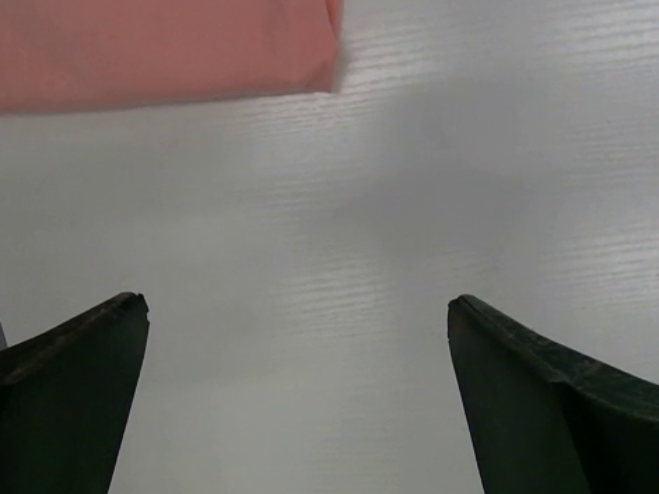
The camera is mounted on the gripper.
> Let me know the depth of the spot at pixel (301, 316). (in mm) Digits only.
295
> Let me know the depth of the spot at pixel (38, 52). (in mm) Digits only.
247
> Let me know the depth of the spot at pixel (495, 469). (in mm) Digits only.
113
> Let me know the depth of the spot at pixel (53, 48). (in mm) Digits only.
246
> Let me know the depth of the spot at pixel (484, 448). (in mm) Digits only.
120
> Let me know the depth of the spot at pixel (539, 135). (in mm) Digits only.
258
